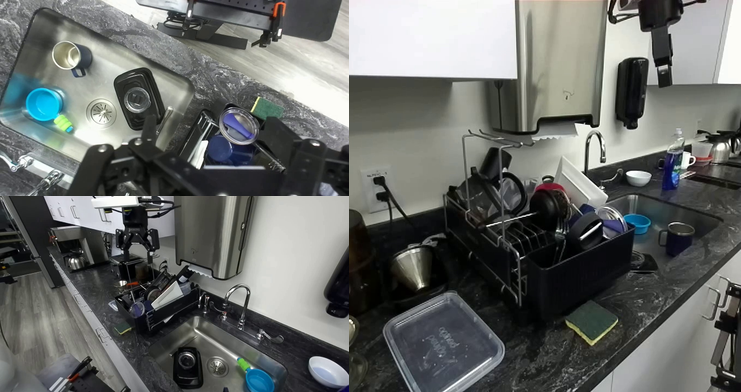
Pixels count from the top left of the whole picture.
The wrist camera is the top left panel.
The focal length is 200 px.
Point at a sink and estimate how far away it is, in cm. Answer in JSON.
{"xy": [100, 84], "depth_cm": 74.7}
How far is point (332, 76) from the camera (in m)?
1.49
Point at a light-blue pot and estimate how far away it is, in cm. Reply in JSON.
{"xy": [43, 104], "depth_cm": 75.5}
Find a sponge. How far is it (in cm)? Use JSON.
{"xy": [268, 108], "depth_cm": 59.2}
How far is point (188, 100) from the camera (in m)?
0.71
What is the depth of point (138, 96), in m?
0.69
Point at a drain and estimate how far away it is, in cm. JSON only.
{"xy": [101, 113], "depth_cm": 76.4}
